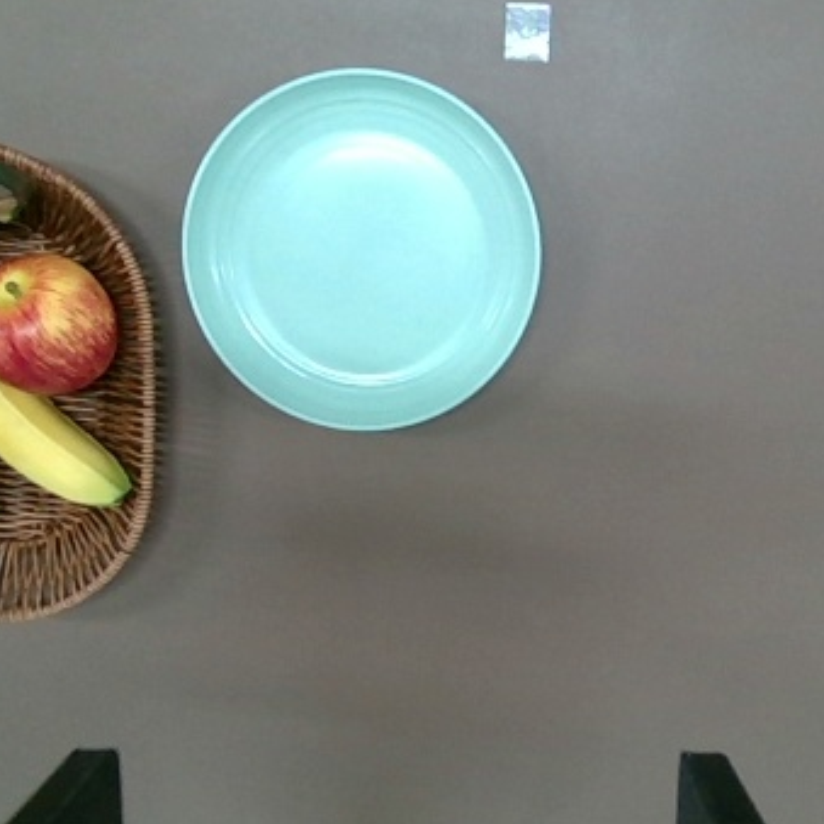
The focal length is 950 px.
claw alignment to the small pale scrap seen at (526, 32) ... Right: 4.5 centimeters, then up: 24.0 centimeters.
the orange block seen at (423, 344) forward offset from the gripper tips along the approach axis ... Not in this picture.
